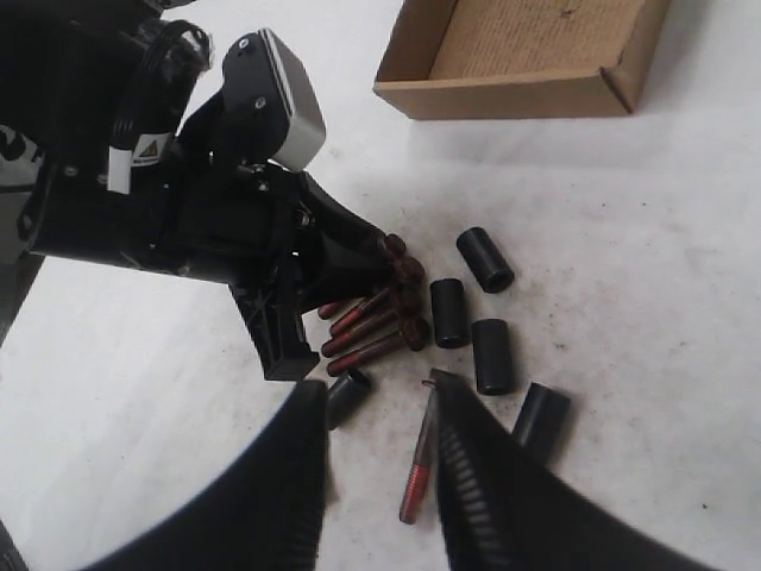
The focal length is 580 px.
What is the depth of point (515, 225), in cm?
31.2
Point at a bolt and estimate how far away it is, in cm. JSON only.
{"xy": [413, 336], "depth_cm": 31.0}
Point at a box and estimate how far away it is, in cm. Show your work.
Position in the image: (464, 58)
Edges: (383, 60), (651, 60)
Apparent size = 651 - 383 = 268 px
Actual size: about 16.0 cm
Distance = focal length * actual size / apparent size = 580 * 16.0 / 268 = 34.6 cm
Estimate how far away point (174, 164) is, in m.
0.260
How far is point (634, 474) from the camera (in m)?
0.234
